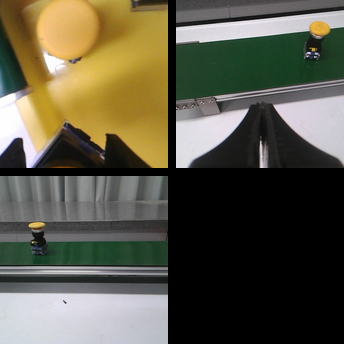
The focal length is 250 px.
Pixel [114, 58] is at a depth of 0.228 metres.
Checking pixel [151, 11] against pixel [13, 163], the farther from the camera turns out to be pixel [151, 11].
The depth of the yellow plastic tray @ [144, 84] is 0.230 metres.
